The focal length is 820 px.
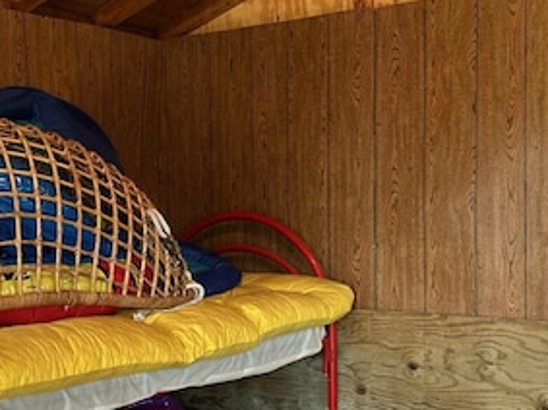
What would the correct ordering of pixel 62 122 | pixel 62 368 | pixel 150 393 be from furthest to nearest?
pixel 62 122, pixel 150 393, pixel 62 368

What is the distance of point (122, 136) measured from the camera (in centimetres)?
334

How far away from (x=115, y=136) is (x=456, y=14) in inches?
55.7

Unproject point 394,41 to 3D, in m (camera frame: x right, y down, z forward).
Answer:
(0.41, -0.56, 2.84)

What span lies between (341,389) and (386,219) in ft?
2.08

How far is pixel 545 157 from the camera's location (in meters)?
2.51

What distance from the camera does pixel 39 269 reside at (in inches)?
70.2

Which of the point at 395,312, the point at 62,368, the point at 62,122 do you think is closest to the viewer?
the point at 62,368

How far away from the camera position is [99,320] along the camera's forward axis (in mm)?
1875

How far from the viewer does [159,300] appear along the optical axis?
6.65 ft

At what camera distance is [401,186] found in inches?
111

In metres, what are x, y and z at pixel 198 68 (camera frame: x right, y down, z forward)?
(-0.30, -0.55, 3.37)

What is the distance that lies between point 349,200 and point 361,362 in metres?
0.58

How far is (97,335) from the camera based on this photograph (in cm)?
177

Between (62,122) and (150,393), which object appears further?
(62,122)

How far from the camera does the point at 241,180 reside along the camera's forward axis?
3.24 m

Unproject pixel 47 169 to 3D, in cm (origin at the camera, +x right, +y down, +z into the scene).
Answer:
(-52, -8, 192)

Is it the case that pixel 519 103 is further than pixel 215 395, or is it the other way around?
pixel 215 395

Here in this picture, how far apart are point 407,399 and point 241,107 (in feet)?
4.23

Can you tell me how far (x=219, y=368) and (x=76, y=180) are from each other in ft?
2.11

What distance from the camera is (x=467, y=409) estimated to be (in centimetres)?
264

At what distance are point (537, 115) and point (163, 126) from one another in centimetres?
158

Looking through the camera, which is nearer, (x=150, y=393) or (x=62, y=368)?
(x=62, y=368)
